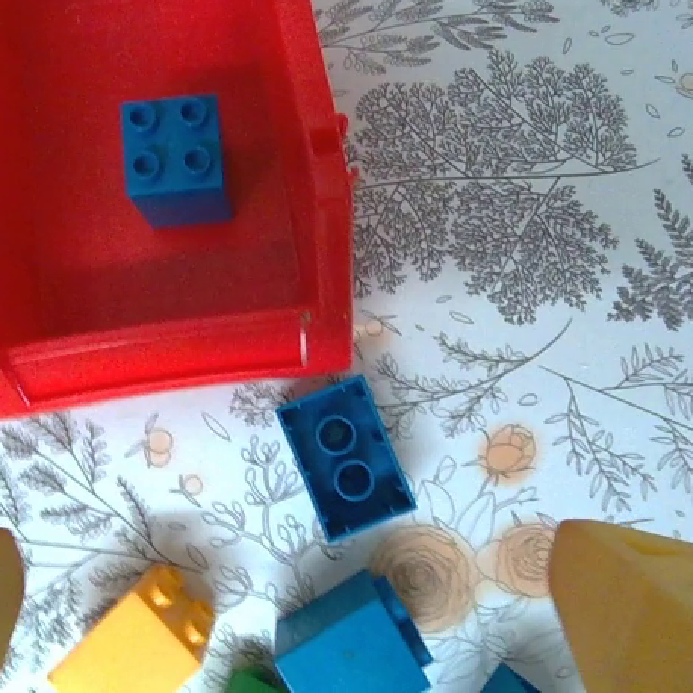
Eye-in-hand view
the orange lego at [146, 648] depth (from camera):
7 inches
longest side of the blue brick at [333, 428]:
2 inches
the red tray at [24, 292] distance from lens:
8 inches
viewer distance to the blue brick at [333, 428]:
8 inches
